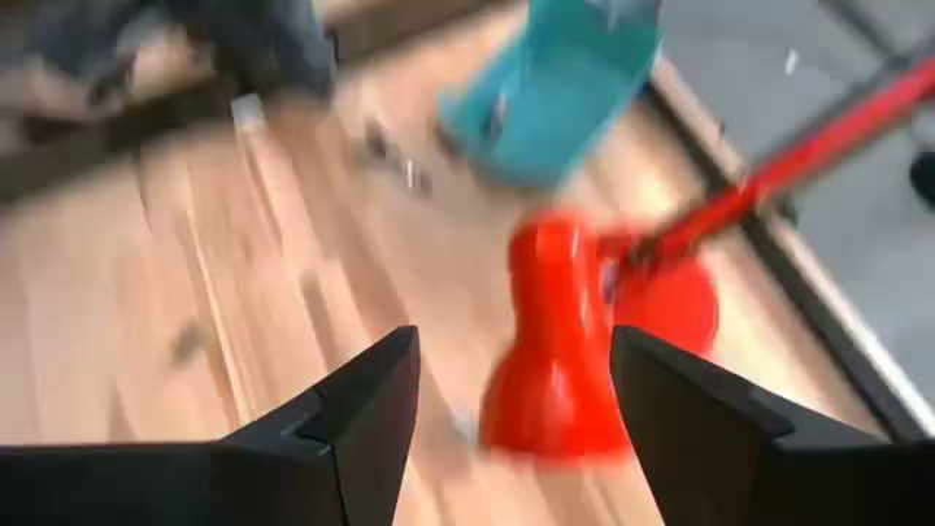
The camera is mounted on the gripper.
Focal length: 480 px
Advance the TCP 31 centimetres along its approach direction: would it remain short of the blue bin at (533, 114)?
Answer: yes
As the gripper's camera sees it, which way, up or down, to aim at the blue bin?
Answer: up
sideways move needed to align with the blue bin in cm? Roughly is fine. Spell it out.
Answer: right five centimetres
